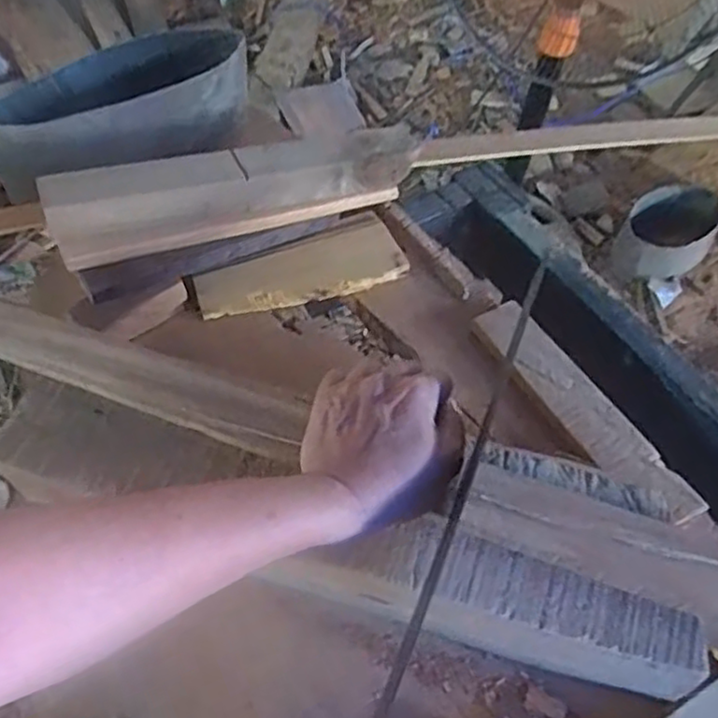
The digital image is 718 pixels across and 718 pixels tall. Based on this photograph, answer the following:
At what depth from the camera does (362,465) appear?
15.25 inches

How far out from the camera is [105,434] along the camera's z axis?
0.450 metres

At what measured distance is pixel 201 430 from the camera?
0.439 metres

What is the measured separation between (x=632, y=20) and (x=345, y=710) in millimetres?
2251

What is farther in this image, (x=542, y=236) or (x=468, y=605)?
(x=542, y=236)

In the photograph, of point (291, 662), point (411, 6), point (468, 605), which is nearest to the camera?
point (468, 605)

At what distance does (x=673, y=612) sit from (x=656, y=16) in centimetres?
214.4

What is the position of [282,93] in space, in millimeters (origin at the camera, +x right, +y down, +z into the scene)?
(-213, -693, 1875)

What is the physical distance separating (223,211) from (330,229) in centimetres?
11.0

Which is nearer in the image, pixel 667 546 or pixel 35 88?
pixel 667 546

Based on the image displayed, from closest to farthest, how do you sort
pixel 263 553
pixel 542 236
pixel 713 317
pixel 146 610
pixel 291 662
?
pixel 146 610, pixel 263 553, pixel 291 662, pixel 542 236, pixel 713 317

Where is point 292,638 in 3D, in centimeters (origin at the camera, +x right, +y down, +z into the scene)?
(-4.6, 18.8, 44.8)

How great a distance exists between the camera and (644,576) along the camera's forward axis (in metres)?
0.397

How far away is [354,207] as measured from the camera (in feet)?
2.208

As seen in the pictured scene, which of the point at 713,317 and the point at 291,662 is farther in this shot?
the point at 713,317

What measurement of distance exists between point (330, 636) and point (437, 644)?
0.235 ft

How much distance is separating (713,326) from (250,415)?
4.409 feet

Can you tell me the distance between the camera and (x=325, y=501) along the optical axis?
1.192 ft

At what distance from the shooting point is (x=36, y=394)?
461 mm

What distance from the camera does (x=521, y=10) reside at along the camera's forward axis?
224.4cm

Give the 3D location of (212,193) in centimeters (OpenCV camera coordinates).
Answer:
(-12.8, -14.0, 59.3)

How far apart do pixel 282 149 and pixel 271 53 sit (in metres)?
1.481

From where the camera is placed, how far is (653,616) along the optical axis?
0.391 meters
